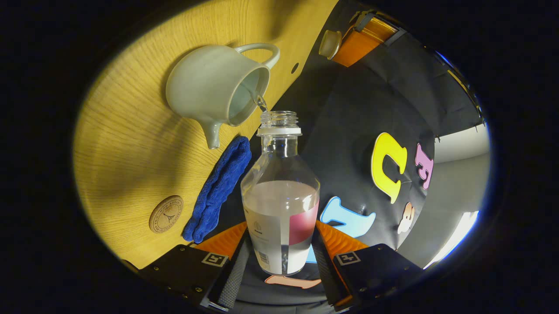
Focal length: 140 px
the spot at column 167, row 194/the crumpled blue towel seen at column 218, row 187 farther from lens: the crumpled blue towel seen at column 218, row 187
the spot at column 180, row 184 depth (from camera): 17.7 centimetres
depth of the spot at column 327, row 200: 43.6 centimetres
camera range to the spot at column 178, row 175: 16.5 centimetres
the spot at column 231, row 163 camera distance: 29.8 centimetres
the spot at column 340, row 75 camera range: 49.7 centimetres
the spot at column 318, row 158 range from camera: 45.1 centimetres
